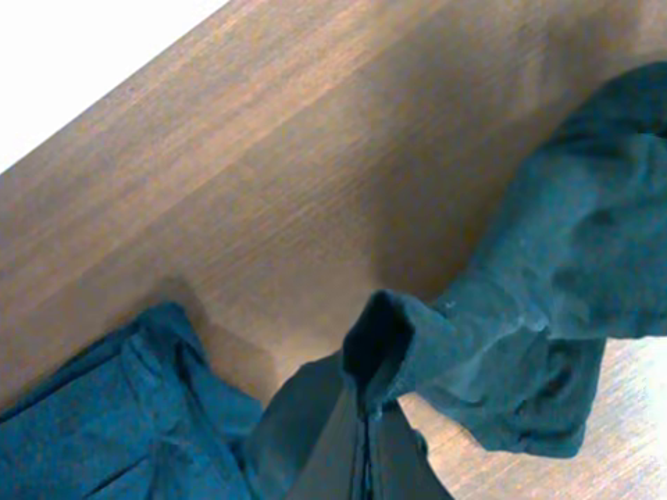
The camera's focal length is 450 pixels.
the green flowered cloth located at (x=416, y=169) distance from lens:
not in frame
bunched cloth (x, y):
(x=594, y=238)
